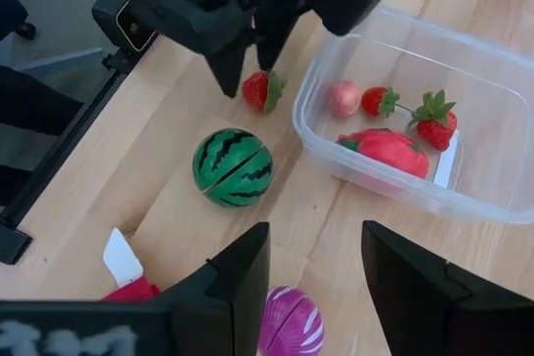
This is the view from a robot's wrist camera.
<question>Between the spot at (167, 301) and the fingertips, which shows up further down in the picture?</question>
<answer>the spot at (167, 301)</answer>
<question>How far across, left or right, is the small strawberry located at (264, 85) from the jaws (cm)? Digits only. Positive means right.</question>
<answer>-3</answer>
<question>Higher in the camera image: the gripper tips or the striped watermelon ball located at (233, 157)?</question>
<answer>the striped watermelon ball located at (233, 157)</answer>
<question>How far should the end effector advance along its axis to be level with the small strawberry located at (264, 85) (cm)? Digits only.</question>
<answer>20</answer>
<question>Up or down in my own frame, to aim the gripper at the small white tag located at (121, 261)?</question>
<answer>down</answer>
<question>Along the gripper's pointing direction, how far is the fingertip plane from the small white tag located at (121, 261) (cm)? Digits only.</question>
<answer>11</answer>
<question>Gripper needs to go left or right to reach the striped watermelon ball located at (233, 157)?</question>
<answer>left</answer>
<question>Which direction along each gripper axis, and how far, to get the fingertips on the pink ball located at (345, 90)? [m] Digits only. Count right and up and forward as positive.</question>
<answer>[0.04, 0.03, 0.20]</answer>
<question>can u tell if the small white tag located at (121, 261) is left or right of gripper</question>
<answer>left</answer>
